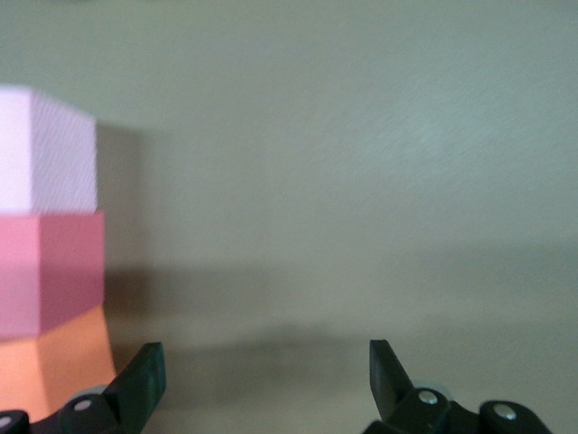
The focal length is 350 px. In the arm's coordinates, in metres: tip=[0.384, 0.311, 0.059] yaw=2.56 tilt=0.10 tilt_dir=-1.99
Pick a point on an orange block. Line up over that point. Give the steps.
Orange block: at (45, 368)
Spot straight below the gripper: (275, 308)
Gap right in the image ≈ -0.110 m
Gap up in the image ≈ -0.013 m
Image right, in the arm's axes = (cos(yaw), sin(yaw)) = (cos(2.56), sin(2.56)) = (-0.836, 0.549)
Image up, in the arm's axes = (-sin(yaw), cos(yaw)) = (-0.549, -0.836)
Move = gap right × image right + gap up × image up = -0.110 × (-0.836, 0.549) + (-0.013) × (-0.549, -0.836) = (0.099, -0.050) m
New position = tip + move = (0.384, 0.311) + (0.099, -0.050) = (0.483, 0.261) m
Distance to move = √(0.099² + (-0.050)²) = 0.111 m
Lined up before the move (within 0.02 m)? 0.111 ≥ 0.02, so no
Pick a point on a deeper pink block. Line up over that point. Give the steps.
Deeper pink block: at (51, 253)
Spot straight below the gripper: (275, 308)
Gap right in the image ≈ -0.111 m
Gap up in the image ≈ 0.043 m
Image right, in the arm's axes = (cos(yaw), sin(yaw)) = (cos(2.56), sin(2.56)) = (-0.836, 0.549)
Image up, in the arm's axes = (-sin(yaw), cos(yaw)) = (-0.549, -0.836)
Move = gap right × image right + gap up × image up = -0.111 × (-0.836, 0.549) + 0.043 × (-0.549, -0.836) = (0.069, -0.097) m
New position = tip + move = (0.384, 0.311) + (0.069, -0.097) = (0.453, 0.214) m
Distance to move = √(0.069² + (-0.097)²) = 0.119 m
Lined up before the move (within 0.02 m)? 0.119 ≥ 0.02, so no
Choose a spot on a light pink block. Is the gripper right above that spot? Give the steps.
Light pink block: at (47, 137)
Spot straight below the gripper: (275, 308)
Gap right in the image ≈ -0.114 m
Gap up in the image ≈ 0.102 m
Image right, in the arm's axes = (cos(yaw), sin(yaw)) = (cos(2.56), sin(2.56)) = (-0.836, 0.549)
Image up, in the arm's axes = (-sin(yaw), cos(yaw)) = (-0.549, -0.836)
Move = gap right × image right + gap up × image up = -0.114 × (-0.836, 0.549) + 0.102 × (-0.549, -0.836) = (0.039, -0.148) m
New position = tip + move = (0.384, 0.311) + (0.039, -0.148) = (0.423, 0.163) m
Distance to move = √(0.039² + (-0.148)²) = 0.153 m
Lined up (within 0.02 m)? 0.153 ≥ 0.02, so no
